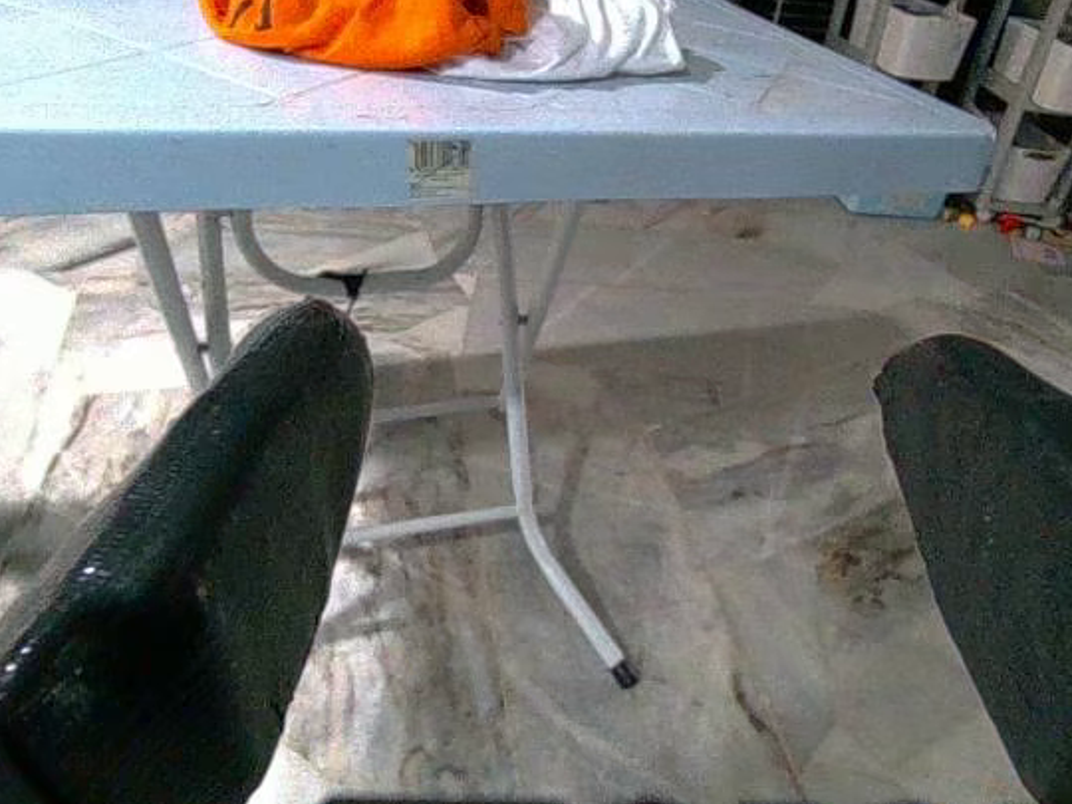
Let me know the depth of the small barcode sticker seen at column 437, row 159. Measure in centimetres. Answer: 41.4 centimetres
What gripper opening do I need for the small barcode sticker seen at column 437, row 159 in centimetres? Answer: 3.2 centimetres
